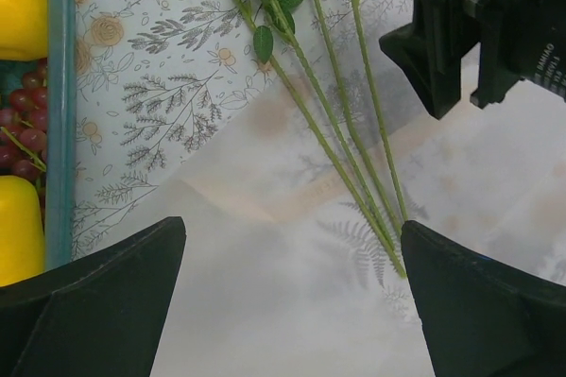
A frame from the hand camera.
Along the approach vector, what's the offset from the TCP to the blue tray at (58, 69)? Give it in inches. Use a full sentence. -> The fingertips would draw level with the blue tray after a forward move of 5.2 in.
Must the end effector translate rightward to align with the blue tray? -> no
